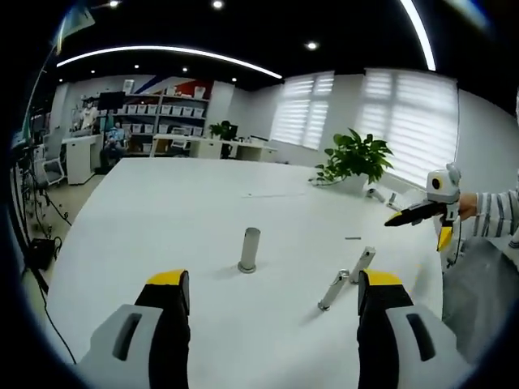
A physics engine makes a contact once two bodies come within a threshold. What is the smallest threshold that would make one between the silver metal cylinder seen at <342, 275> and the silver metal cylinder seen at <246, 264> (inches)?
4
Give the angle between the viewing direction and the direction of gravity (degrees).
71
